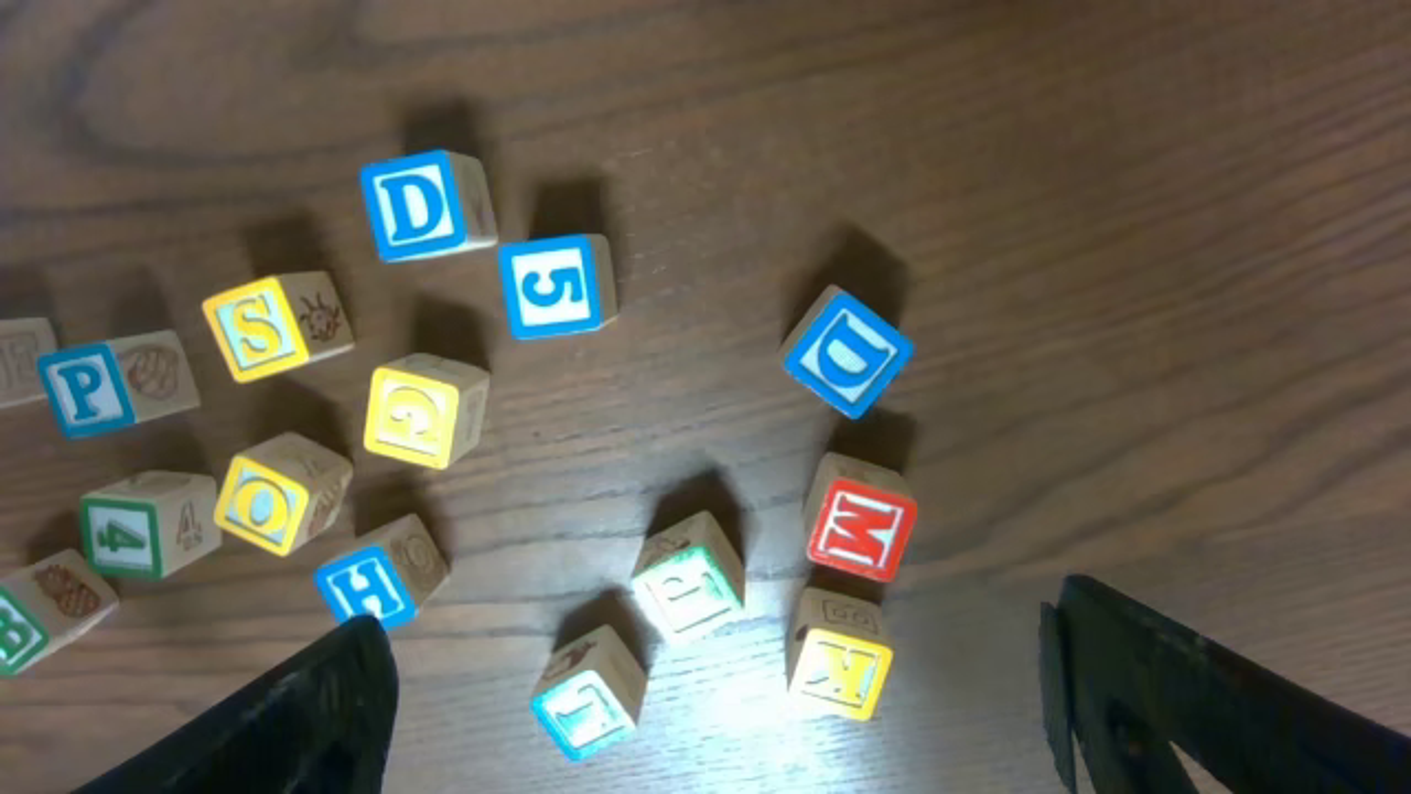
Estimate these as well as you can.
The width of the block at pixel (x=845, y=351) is 34 mm.
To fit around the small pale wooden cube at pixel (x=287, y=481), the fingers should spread 41 mm.
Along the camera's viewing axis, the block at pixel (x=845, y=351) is 223 mm out.
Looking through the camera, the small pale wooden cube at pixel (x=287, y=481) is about 249 mm away.
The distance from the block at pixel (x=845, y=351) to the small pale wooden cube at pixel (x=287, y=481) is 196 mm.
